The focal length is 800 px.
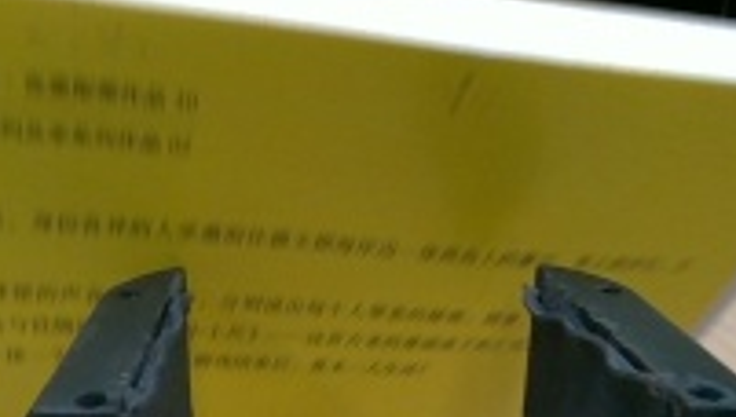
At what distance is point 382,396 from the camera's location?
5.68 inches

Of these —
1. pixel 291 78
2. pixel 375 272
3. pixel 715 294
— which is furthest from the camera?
pixel 715 294

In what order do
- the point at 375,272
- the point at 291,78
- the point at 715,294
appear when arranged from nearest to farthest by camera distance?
1. the point at 291,78
2. the point at 375,272
3. the point at 715,294

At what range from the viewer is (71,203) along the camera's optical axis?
0.351 ft

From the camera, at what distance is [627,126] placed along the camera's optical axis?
12.3 cm

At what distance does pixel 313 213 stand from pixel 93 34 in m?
0.040

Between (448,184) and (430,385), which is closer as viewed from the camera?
(448,184)

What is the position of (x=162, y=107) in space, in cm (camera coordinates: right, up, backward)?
(-2.7, 1.3, -10.2)

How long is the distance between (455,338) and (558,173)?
0.035 m

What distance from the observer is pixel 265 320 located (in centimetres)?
12.7

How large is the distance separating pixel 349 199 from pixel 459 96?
2.1 cm

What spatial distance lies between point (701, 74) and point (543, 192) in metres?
0.027

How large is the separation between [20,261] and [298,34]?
0.168ft

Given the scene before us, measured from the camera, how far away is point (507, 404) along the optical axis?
0.155m

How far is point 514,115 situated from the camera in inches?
4.59

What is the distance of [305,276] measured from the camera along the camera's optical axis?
12.4 cm

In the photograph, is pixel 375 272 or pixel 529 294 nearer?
pixel 529 294

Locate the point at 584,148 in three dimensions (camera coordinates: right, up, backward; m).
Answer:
(0.032, 0.009, -0.123)

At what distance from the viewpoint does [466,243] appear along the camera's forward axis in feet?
0.421

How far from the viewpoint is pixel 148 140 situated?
10.5 cm

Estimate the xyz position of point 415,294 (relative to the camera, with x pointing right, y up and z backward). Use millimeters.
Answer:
(8, -14, -132)
